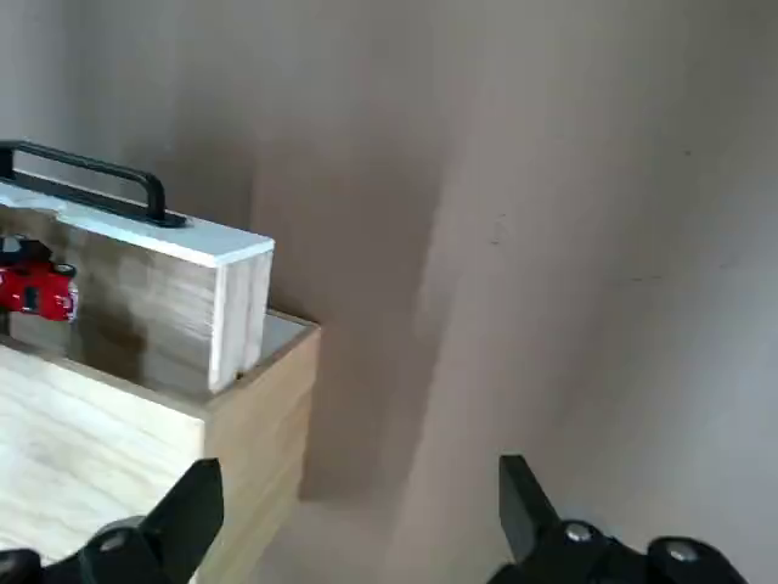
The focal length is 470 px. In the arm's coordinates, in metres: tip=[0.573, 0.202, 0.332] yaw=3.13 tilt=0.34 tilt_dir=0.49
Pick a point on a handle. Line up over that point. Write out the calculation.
Handle: pixel (154, 213)
Where the gripper would land: (482, 261)
Error right in the image ≈ -0.237 m
Error up in the image ≈ 0.056 m
Image right, in the arm's axes = (cos(yaw), sin(yaw)) = (cos(3.13), sin(3.13)) = (-1.000, 0.012)
Image up, in the arm's axes = (-sin(yaw), cos(yaw)) = (-0.012, -1.000)
Move = error right × image right + error up × image up = -0.237 × (-1.000, 0.012) + 0.056 × (-0.012, -1.000) = (0.236, -0.059) m
New position = tip + move = (0.573, 0.202) + (0.236, -0.059) = (0.809, 0.143) m
Distance to move = √(0.236² + (-0.059)²) = 0.243 m
Already lined up (within 0.02 m)? 0.243 ≥ 0.02, so no
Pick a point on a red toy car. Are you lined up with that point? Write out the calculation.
Red toy car: pixel (37, 285)
Where the gripper would land: (482, 261)
Error right in the image ≈ -0.370 m
Error up in the image ≈ -0.009 m
Image right, in the arm's axes = (cos(yaw), sin(yaw)) = (cos(3.13), sin(3.13)) = (-1.000, 0.012)
Image up, in the arm's axes = (-sin(yaw), cos(yaw)) = (-0.012, -1.000)
Move = error right × image right + error up × image up = -0.370 × (-1.000, 0.012) + (-0.009) × (-0.012, -1.000) = (0.370, 0.005) m
New position = tip + move = (0.573, 0.202) + (0.370, 0.005) = (0.943, 0.207) m
Distance to move = √(0.370² + 0.005²) = 0.370 m
Lined up (within 0.02 m)? 0.370 ≥ 0.02, so no
